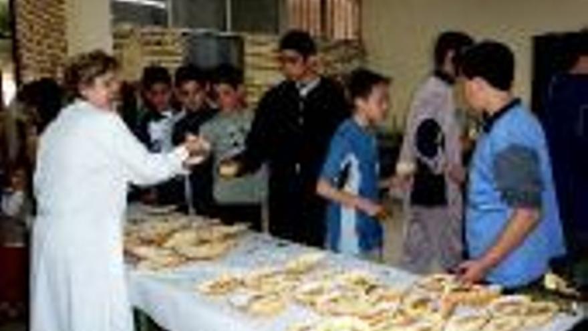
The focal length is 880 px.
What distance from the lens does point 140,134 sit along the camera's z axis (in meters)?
5.95

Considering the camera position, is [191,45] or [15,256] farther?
[191,45]

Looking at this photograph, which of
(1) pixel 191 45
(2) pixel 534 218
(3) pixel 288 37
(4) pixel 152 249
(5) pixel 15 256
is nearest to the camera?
(2) pixel 534 218

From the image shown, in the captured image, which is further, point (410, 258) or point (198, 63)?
point (198, 63)

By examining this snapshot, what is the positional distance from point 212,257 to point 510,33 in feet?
23.1

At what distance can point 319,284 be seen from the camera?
3197 millimetres

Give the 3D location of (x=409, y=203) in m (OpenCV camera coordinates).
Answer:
(0.65, 0.21, 4.98)

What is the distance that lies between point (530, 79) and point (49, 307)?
24.0 feet

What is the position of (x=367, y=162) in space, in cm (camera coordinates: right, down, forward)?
(34, -1, 412)

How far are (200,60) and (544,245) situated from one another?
645 cm

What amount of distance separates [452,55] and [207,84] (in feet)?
5.14

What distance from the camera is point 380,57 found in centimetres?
1135

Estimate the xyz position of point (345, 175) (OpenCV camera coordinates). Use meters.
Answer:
(0.23, 0.05, 4.04)

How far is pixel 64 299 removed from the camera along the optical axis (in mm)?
3594

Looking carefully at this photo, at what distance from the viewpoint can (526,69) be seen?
9.86 meters

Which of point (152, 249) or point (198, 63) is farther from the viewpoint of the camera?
point (198, 63)

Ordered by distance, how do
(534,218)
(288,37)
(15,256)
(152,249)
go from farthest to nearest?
(15,256) > (288,37) > (152,249) > (534,218)

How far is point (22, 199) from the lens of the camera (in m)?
5.32

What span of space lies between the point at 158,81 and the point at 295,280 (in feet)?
8.99

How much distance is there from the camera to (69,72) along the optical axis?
11.6 feet

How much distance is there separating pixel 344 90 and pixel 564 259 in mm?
1906

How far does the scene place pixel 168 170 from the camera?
3.55 metres

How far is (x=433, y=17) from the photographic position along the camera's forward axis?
10664 mm
